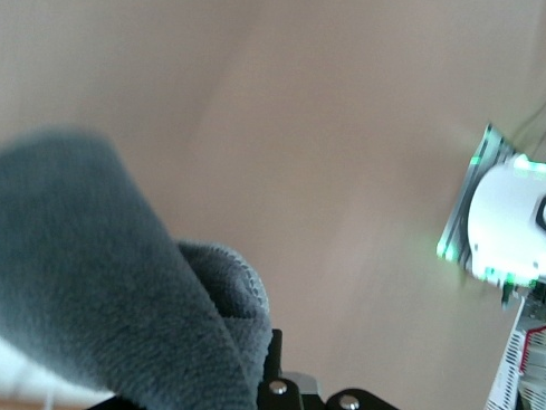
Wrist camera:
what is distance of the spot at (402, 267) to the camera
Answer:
Approximately 20.9 in.
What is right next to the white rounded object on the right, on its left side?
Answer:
A grey panel
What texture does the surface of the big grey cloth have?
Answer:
Soft and fuzzy
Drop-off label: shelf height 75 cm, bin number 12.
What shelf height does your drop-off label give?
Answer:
The label gives a shelf height of 75 cm.
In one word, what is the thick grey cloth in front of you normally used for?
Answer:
Drying
